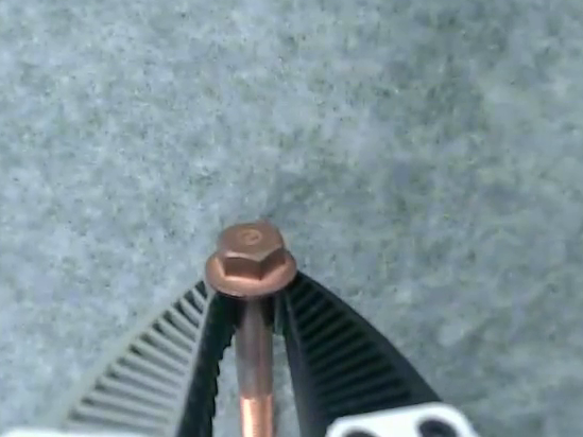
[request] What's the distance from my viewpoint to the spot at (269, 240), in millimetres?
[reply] Looks like 109 mm.
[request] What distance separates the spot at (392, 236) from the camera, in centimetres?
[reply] 13.0 cm.
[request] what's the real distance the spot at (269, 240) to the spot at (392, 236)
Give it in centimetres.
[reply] They're about 3.9 cm apart.
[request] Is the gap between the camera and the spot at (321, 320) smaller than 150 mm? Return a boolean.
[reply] true
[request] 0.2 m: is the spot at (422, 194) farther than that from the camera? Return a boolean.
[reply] false
